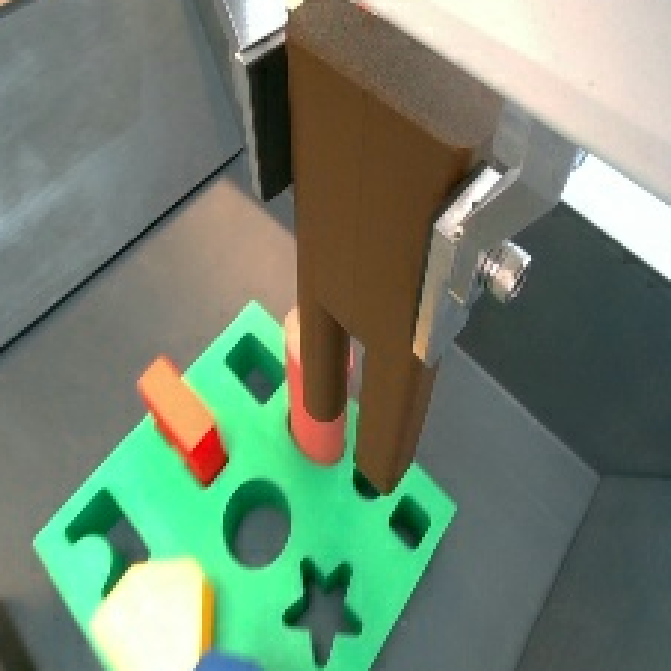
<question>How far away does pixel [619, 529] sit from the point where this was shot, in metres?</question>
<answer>0.382 metres</answer>
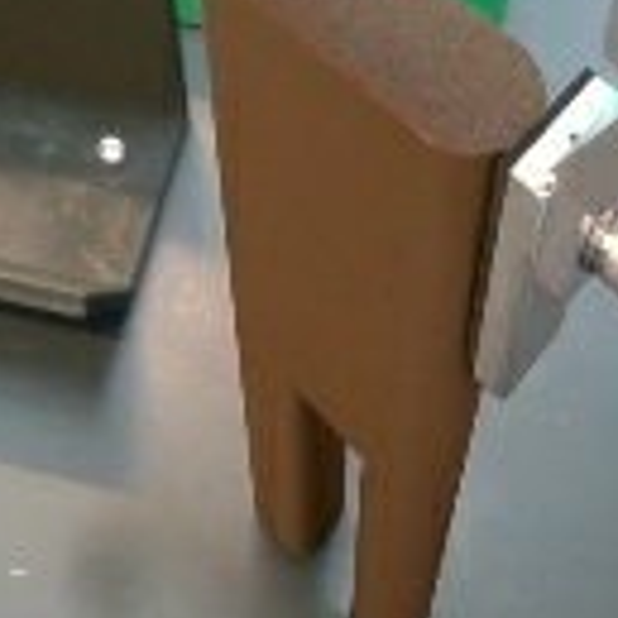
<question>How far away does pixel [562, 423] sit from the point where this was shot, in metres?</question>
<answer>0.262 metres</answer>
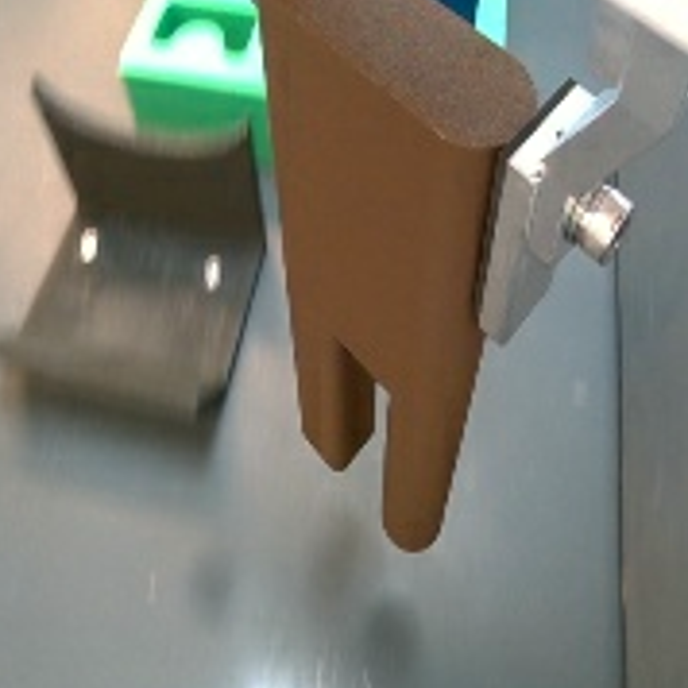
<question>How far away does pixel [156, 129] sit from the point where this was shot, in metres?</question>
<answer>0.391 metres</answer>
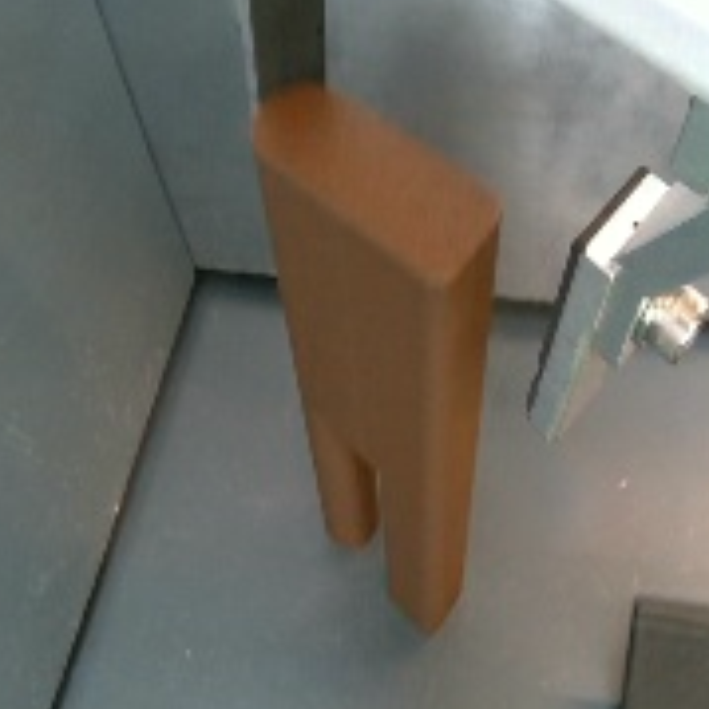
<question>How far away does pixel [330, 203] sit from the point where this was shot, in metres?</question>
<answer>0.136 metres</answer>
